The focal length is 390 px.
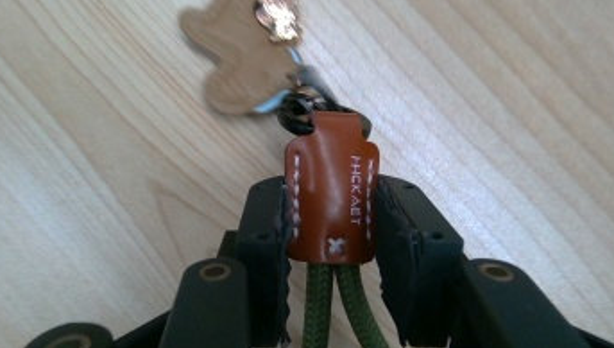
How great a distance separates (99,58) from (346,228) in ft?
0.357

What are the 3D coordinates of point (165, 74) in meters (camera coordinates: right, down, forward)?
(-0.050, -0.035, 0.138)

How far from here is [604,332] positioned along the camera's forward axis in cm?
13.6

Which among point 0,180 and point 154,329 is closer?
point 154,329

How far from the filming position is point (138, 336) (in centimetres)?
6.3

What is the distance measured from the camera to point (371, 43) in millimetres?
139

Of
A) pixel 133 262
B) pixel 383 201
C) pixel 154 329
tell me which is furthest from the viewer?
pixel 133 262

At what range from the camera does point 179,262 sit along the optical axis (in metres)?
0.135

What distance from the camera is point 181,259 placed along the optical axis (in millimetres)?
135

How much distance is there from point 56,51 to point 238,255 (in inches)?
4.57

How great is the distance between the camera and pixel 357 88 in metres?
0.138

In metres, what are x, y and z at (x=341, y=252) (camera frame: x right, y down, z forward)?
(0.008, 0.019, 0.095)

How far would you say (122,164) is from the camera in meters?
0.136

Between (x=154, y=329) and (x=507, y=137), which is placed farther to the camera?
(x=507, y=137)

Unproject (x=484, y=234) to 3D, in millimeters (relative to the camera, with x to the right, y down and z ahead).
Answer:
(62, 21, 137)

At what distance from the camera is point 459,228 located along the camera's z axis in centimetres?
13.6

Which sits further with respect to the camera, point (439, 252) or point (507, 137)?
point (507, 137)

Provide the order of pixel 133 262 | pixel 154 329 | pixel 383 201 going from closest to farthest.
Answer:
1. pixel 154 329
2. pixel 383 201
3. pixel 133 262

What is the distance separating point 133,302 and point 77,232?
0.032 metres

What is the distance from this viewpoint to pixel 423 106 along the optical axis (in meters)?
0.138

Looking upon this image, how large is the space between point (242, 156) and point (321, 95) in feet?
0.113

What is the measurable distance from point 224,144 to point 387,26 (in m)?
0.071

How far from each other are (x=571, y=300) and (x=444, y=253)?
9.6cm
